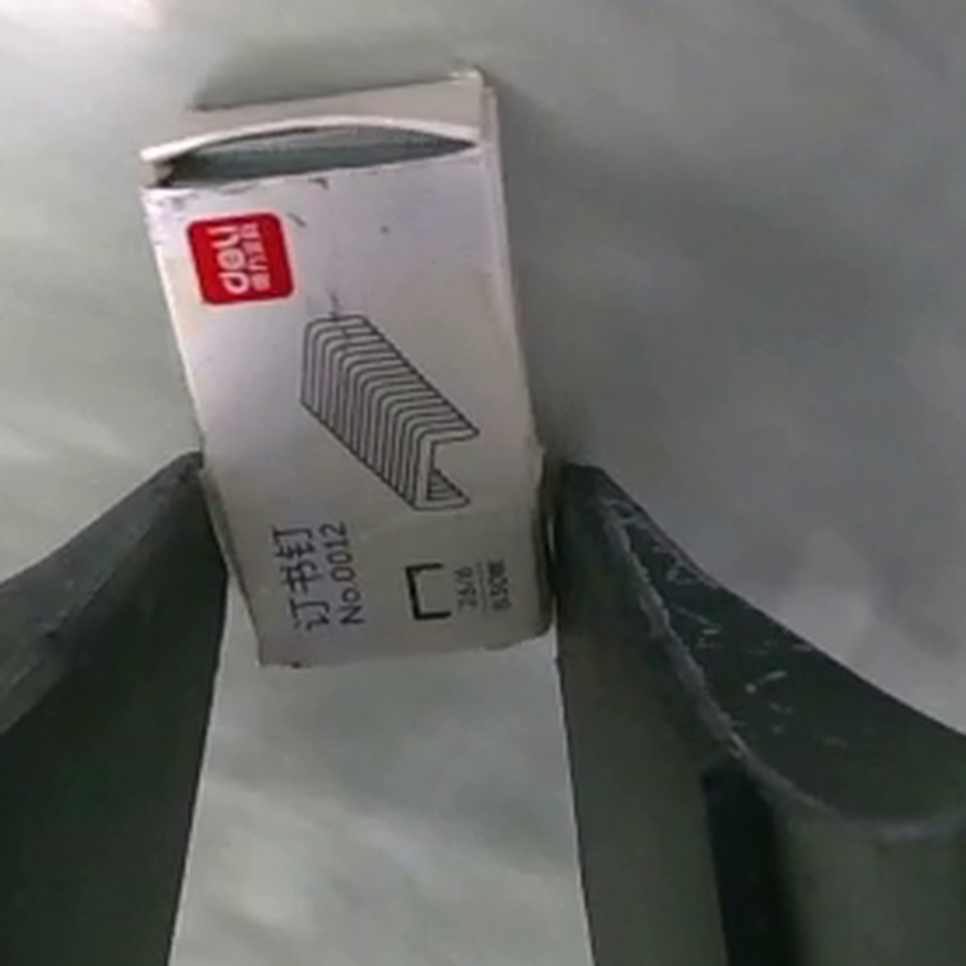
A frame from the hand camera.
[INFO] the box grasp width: 3cm.
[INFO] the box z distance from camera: 12cm.
